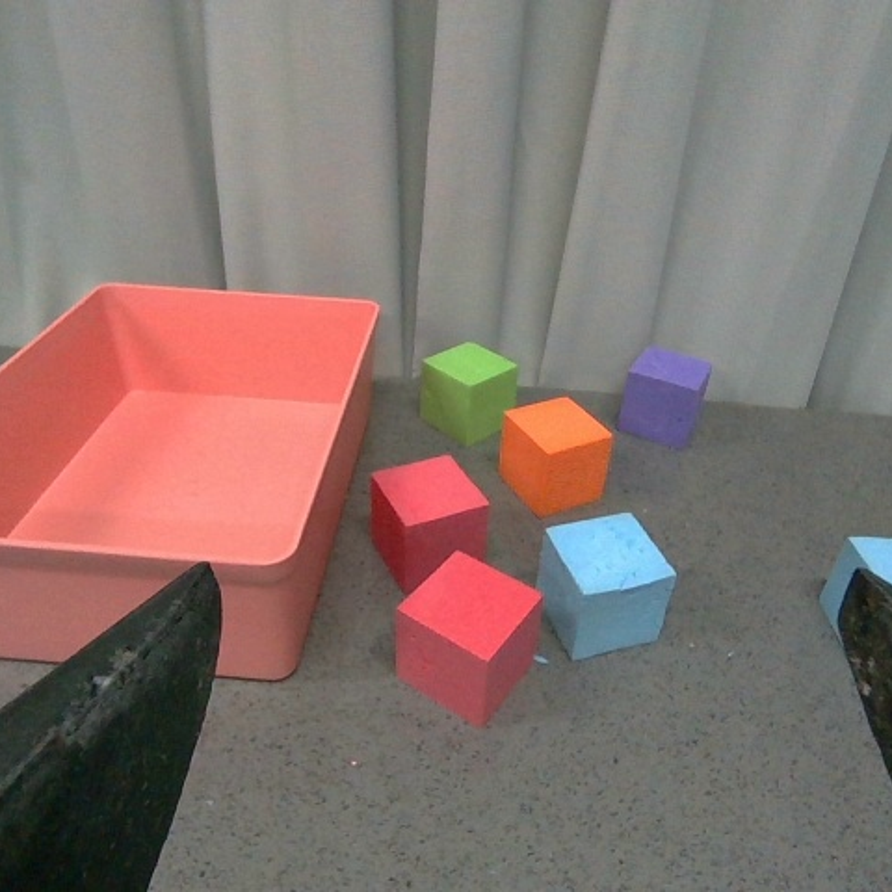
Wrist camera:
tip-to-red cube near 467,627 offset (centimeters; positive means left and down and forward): [0.3, 20.4, 21.7]
